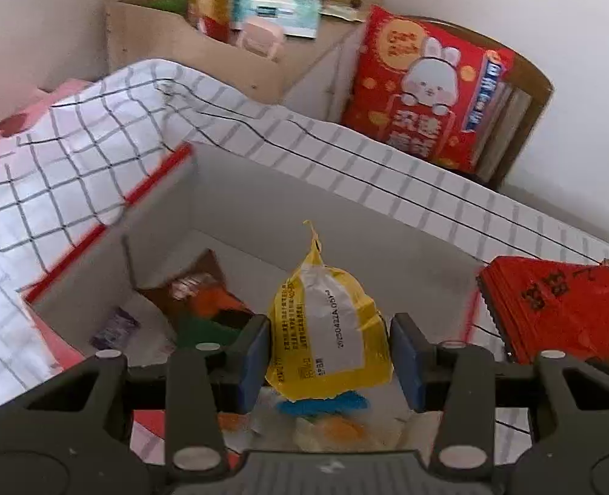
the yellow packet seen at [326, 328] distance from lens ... 5.4 in
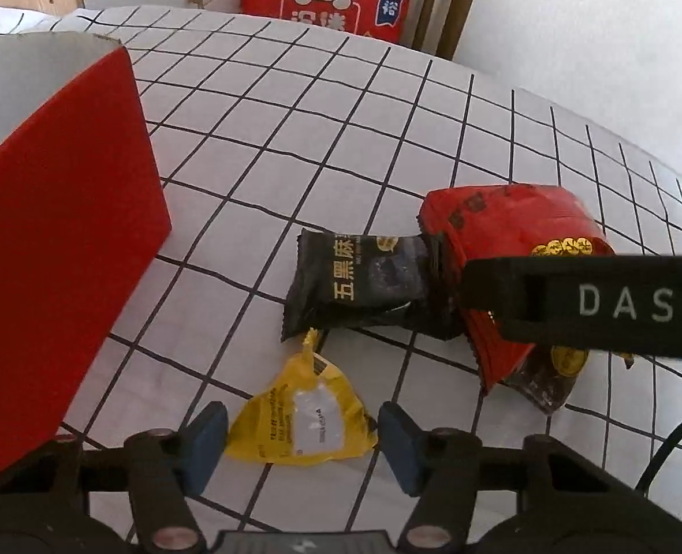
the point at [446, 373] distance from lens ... 7.4 in
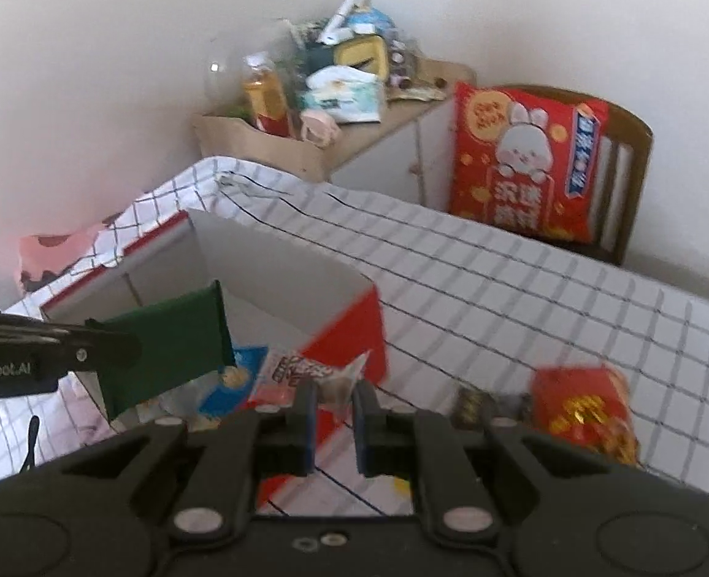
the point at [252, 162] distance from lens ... 31.1 in
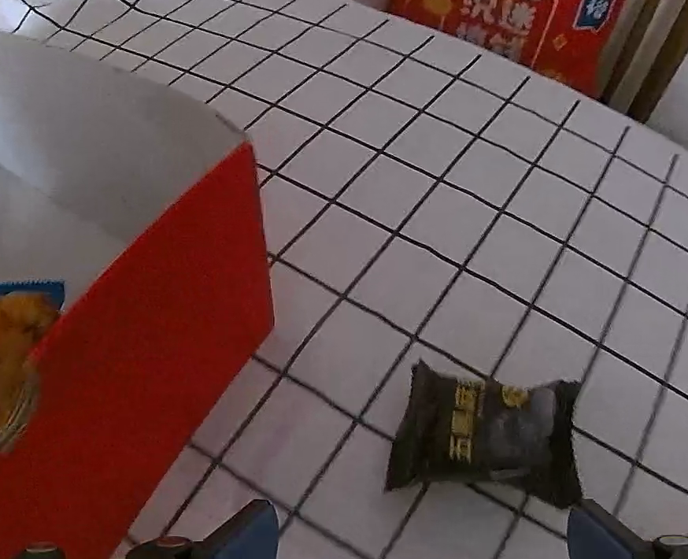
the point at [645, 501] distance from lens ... 8.5 in
